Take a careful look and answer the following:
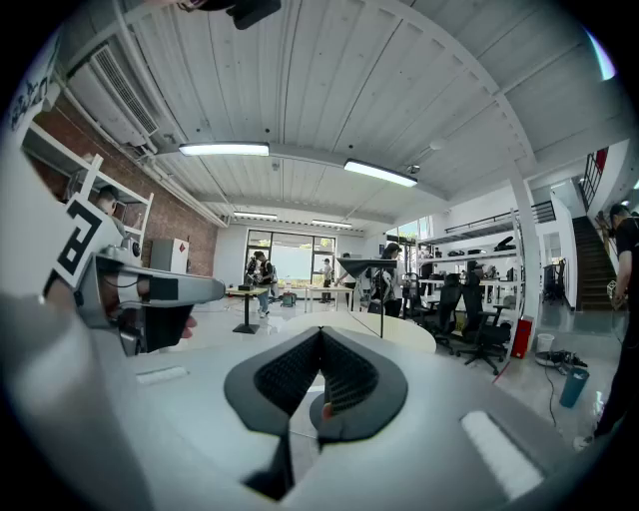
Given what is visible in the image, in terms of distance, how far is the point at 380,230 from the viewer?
3.926m

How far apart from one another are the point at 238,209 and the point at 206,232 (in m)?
1.078

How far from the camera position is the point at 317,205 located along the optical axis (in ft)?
10.439

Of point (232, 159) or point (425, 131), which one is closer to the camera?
point (425, 131)

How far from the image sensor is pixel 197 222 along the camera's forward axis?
2.962 meters

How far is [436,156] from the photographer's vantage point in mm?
1392

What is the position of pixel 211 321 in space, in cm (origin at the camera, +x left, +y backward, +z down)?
(177.8, -198.9, 108.5)

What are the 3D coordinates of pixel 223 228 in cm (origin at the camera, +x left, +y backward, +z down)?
(286.7, -390.0, -76.8)

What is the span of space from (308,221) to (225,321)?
3.110m

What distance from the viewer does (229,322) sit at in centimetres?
208.4

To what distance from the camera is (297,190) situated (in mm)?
2598

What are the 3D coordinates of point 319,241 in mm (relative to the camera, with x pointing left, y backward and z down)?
(80, -4236, -379)

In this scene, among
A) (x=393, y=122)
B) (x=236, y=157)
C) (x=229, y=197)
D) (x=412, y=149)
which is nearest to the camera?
(x=393, y=122)

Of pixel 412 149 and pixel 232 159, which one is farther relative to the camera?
pixel 232 159

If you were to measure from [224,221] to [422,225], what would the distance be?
6.495 m

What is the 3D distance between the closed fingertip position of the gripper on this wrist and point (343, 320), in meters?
0.977

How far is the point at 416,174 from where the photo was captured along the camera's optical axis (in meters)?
1.825

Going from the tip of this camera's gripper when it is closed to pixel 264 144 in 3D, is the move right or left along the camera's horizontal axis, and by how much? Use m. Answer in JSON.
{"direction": "left", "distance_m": 0.539}

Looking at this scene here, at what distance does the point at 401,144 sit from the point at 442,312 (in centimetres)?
194.9

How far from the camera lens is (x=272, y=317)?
257.7 centimetres

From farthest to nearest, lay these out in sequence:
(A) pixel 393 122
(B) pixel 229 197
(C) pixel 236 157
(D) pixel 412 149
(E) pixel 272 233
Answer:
(E) pixel 272 233 → (B) pixel 229 197 → (C) pixel 236 157 → (D) pixel 412 149 → (A) pixel 393 122

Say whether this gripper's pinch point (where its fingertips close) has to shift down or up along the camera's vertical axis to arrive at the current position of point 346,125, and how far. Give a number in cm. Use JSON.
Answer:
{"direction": "up", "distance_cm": 134.5}

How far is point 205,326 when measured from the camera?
1.784 metres

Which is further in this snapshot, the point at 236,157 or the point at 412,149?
the point at 236,157

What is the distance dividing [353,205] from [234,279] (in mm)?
3719

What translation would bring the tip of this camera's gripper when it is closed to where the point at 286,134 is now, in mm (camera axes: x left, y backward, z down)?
(381, -1253, -1357)

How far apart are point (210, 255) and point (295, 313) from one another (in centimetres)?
293.0
